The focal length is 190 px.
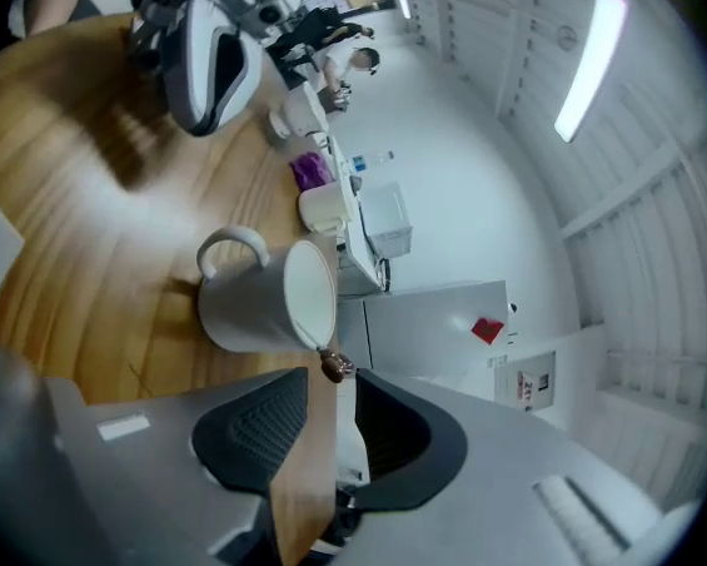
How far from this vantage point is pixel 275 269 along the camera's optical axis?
104mm

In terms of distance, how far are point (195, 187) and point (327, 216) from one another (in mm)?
224

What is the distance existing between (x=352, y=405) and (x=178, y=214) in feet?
5.008

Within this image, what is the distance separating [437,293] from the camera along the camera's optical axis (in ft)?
3.189

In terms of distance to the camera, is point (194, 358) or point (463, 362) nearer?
point (194, 358)

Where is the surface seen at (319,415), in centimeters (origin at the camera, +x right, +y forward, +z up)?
(-5.4, 28.0, -22.6)

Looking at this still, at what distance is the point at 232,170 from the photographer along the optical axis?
175 mm

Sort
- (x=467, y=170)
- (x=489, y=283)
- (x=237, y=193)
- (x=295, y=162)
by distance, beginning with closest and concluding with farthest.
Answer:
(x=237, y=193)
(x=295, y=162)
(x=489, y=283)
(x=467, y=170)

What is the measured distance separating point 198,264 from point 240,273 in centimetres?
3.4

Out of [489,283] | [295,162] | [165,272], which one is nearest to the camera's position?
[165,272]

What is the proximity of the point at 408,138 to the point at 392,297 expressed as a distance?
5.777 ft

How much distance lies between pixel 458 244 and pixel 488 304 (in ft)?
2.228

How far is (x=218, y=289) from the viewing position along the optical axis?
11.1 centimetres

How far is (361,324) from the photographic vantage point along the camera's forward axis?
108.2 cm

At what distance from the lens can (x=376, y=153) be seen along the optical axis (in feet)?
2.255

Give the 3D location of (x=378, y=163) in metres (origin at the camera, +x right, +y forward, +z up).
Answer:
(0.110, 0.702, 0.489)

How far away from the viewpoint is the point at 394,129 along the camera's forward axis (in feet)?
5.752

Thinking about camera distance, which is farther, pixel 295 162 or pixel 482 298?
pixel 482 298

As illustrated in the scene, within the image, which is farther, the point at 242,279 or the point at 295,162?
the point at 295,162

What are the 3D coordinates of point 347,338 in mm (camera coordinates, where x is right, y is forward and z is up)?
(-35, 1100, -333)

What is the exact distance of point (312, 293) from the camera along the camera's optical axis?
0.434ft

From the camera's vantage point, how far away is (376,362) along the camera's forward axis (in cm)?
105.3

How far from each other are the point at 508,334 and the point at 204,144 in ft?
4.372
